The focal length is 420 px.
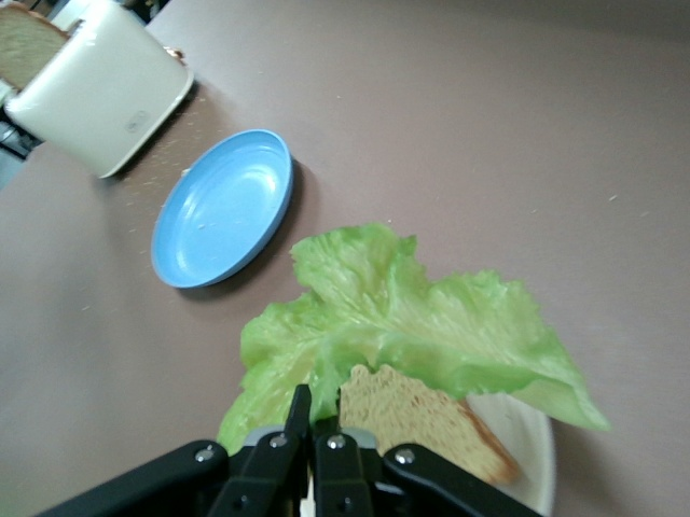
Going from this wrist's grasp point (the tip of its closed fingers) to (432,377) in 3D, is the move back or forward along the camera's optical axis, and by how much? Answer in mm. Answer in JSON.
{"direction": "back", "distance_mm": 18}

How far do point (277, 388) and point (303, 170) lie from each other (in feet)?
1.06

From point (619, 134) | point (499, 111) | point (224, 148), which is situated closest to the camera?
point (619, 134)

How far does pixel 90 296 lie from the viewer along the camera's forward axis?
1.843 feet

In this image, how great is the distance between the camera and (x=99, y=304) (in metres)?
0.54

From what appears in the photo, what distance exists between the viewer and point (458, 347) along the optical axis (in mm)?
151

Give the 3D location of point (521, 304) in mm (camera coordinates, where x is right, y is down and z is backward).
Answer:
(69, 17, -165)

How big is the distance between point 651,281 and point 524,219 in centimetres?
8.6

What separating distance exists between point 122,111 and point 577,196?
2.126ft

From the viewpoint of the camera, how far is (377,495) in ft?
0.35

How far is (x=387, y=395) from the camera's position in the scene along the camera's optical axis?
0.26 meters

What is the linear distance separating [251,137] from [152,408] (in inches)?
12.17

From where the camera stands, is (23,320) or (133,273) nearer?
(133,273)

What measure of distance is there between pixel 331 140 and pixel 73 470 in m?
0.43

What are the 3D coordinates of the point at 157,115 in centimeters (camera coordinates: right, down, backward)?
(-30.6, -23.3, -66.8)

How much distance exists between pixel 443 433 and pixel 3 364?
663 mm

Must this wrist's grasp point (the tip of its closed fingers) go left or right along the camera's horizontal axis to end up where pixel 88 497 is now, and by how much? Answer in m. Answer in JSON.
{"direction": "left", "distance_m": 0.048}

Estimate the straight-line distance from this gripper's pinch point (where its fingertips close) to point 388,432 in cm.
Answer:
10.5

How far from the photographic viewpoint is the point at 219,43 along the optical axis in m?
0.74

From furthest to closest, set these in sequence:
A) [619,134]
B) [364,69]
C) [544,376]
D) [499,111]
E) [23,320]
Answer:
[23,320] > [364,69] > [499,111] > [619,134] > [544,376]

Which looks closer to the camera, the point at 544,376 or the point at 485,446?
the point at 544,376

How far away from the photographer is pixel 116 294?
0.53 meters

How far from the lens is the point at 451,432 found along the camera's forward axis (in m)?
0.23

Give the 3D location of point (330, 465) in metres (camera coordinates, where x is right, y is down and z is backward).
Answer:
(-0.004, 0.053, -0.106)

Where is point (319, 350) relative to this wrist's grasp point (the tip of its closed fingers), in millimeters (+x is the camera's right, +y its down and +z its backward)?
(0, -24, 0)

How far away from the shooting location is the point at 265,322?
18.5cm
